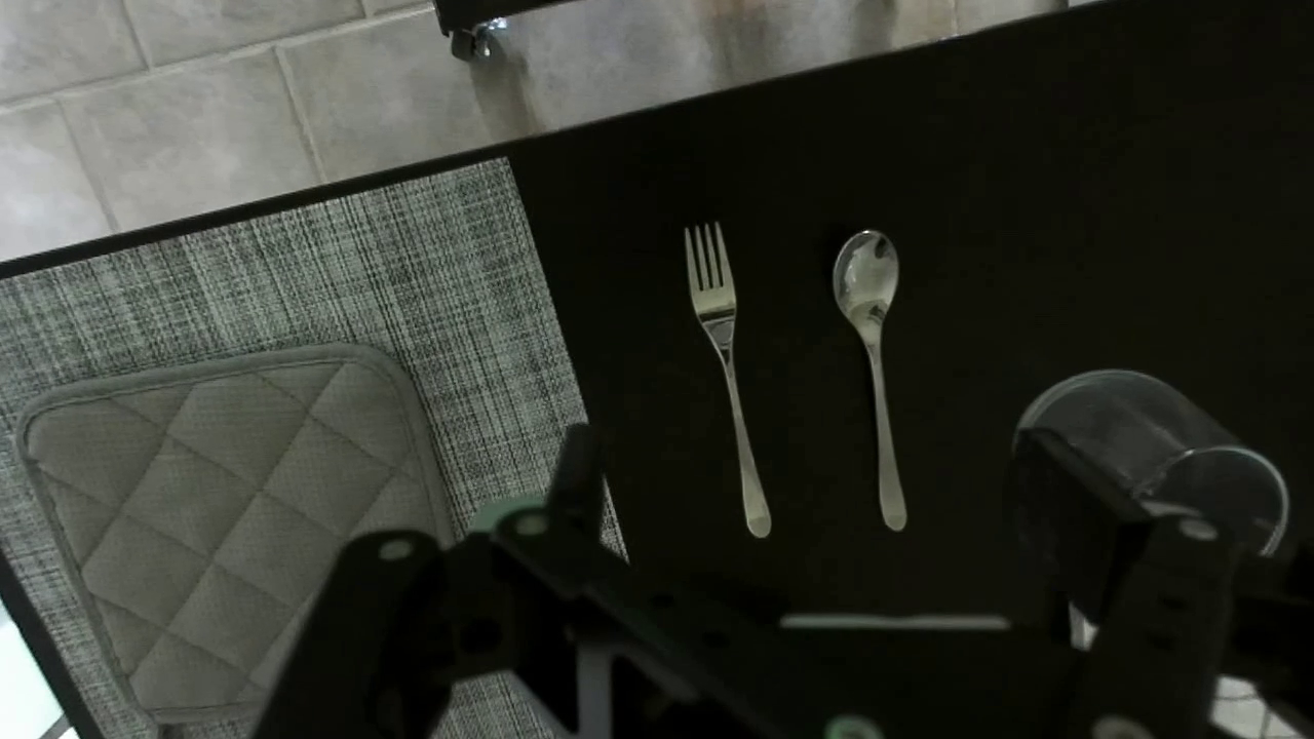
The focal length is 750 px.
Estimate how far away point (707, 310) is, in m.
0.387
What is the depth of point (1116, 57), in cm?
35.9
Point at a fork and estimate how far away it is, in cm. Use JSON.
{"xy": [704, 249], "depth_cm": 38.1}
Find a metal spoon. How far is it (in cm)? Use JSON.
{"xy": [868, 260], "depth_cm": 37.1}
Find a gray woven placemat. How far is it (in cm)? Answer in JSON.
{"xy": [394, 270], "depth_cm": 37.7}
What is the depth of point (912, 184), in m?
0.375
